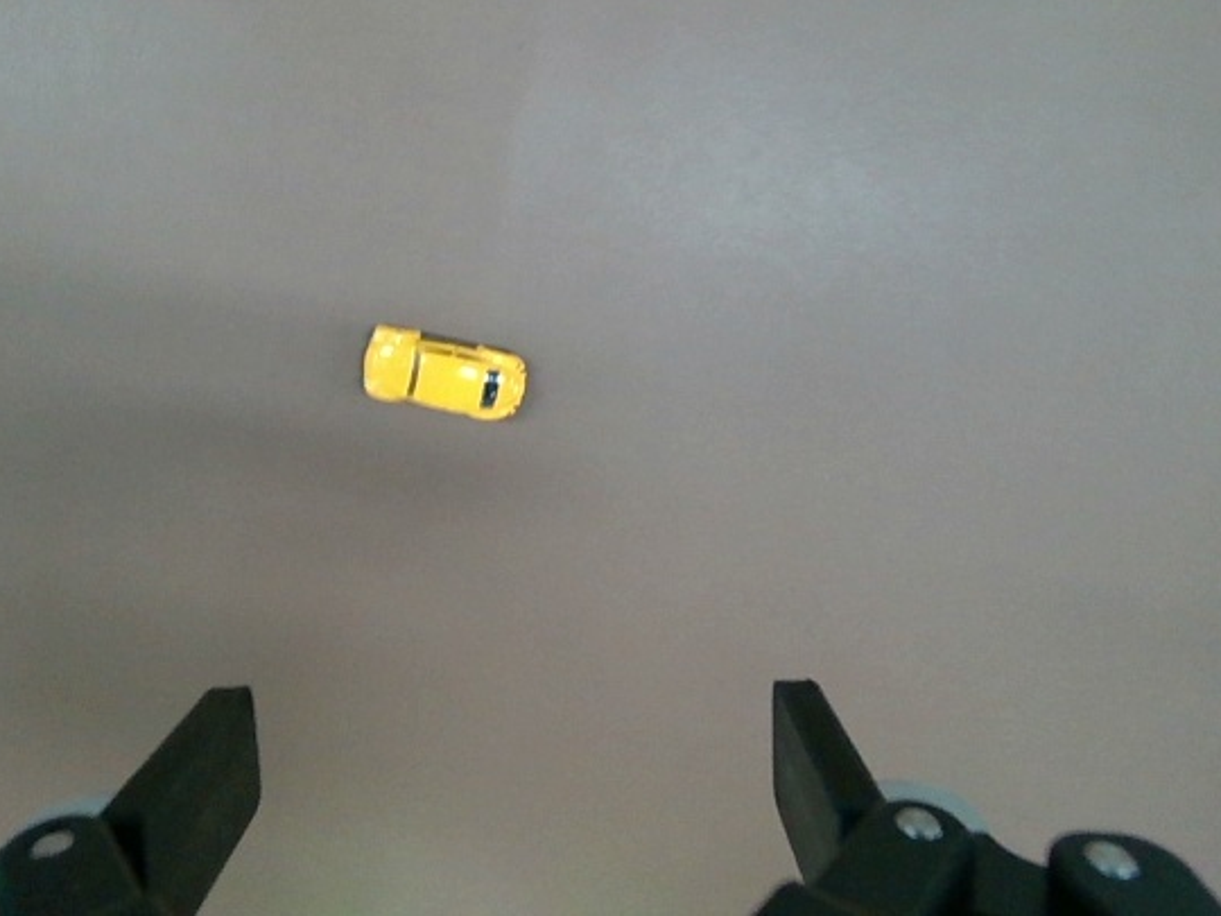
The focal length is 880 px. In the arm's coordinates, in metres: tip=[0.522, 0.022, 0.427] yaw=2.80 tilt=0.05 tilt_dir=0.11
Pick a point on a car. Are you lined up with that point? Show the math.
Car: at (444, 374)
Spot straight below the gripper: (579, 377)
Error right in the picture ≈ -0.083 m
Error up in the picture ≈ 0.010 m
Picture right, in the arm's axes = (cos(yaw), sin(yaw)) = (cos(2.80), sin(2.80)) = (-0.942, 0.335)
Picture up, in the arm's axes = (-sin(yaw), cos(yaw)) = (-0.335, -0.942)
Move = error right × picture right + error up × picture up = -0.083 × (-0.942, 0.335) + 0.010 × (-0.335, -0.942) = (0.075, -0.037) m
Target = tip + move = (0.522, 0.022) + (0.075, -0.037) = (0.597, -0.015) m
Distance to move = √(0.075² + (-0.037)²) = 0.084 m
Lined up (within 0.02 m)? 0.084 ≥ 0.02, so no
